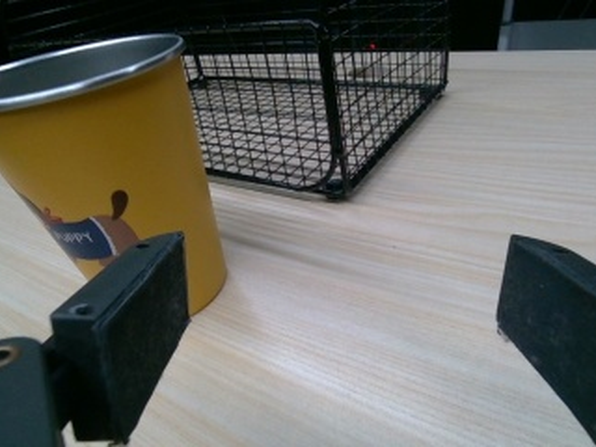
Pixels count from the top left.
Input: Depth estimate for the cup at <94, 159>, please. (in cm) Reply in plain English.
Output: Maybe 13.4 cm.
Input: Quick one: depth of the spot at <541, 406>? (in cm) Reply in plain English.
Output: Close to 13.6 cm.
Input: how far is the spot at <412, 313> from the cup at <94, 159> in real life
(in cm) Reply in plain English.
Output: 13.9 cm or so.
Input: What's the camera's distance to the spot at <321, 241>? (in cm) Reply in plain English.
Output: 22.5 cm from the camera.
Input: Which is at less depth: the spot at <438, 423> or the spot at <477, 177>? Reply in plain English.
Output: The spot at <438, 423> is nearer.
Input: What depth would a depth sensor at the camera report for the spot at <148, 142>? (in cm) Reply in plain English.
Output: About 14.2 cm.
